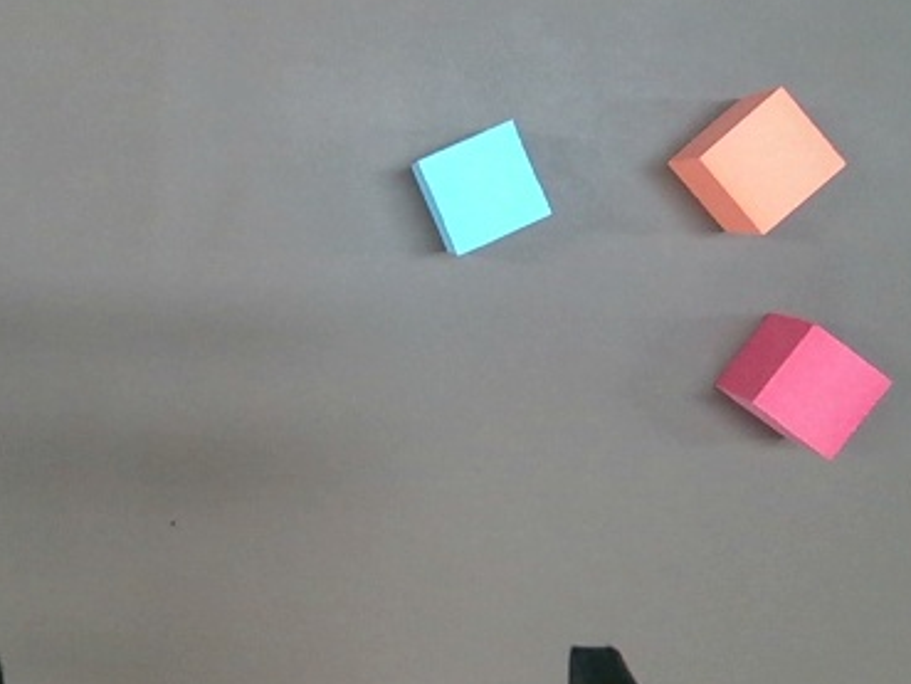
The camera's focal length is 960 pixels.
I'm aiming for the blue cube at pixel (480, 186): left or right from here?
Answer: right
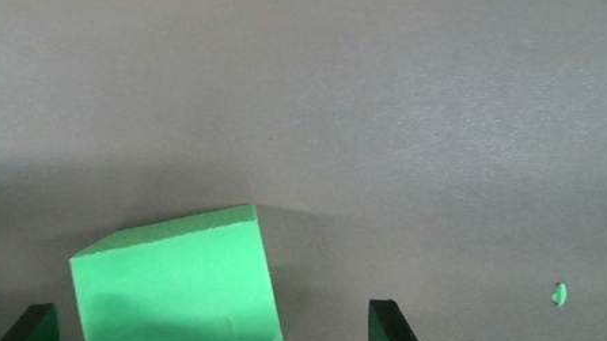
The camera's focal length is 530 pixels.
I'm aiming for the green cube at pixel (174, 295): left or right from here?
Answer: left
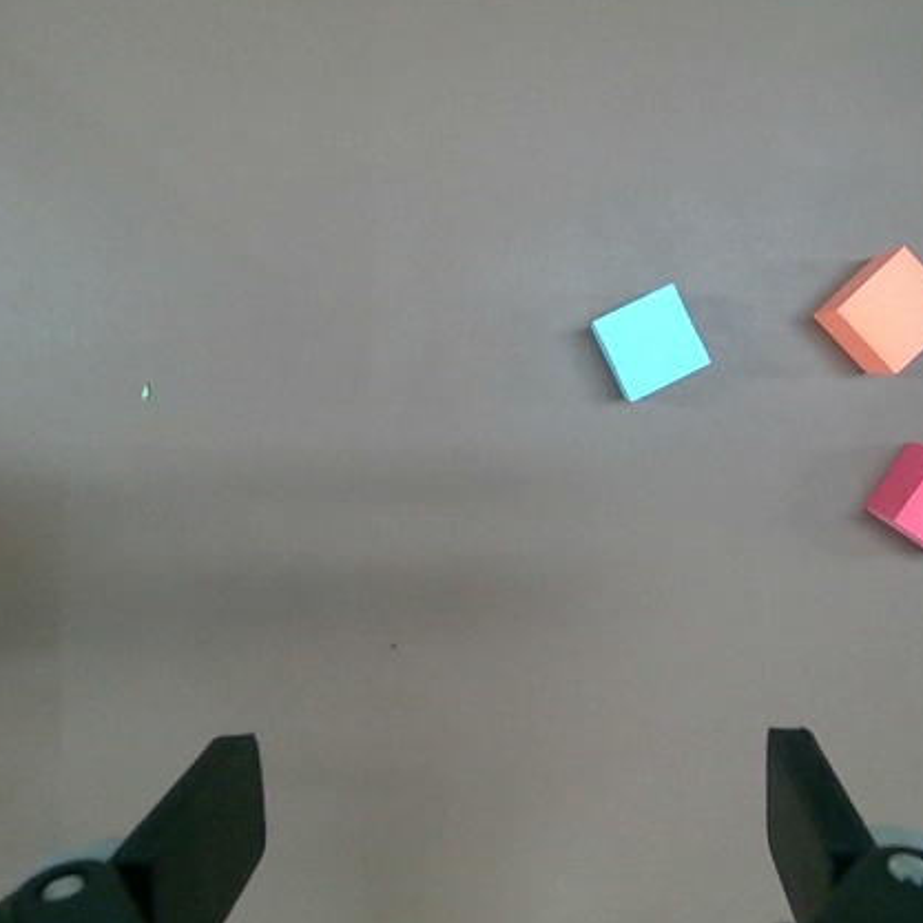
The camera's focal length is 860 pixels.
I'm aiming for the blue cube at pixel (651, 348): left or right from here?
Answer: right
